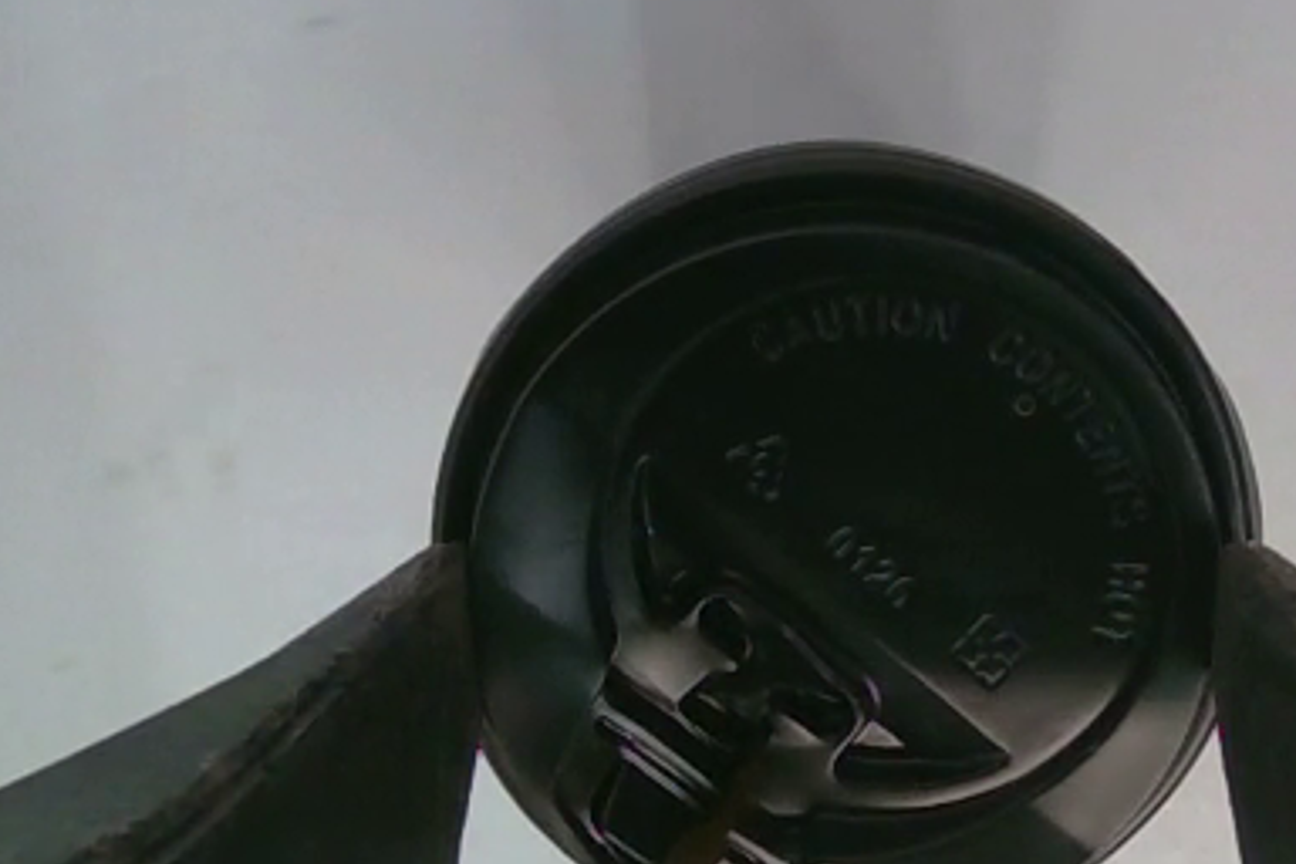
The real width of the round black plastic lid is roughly 8 centimeters.
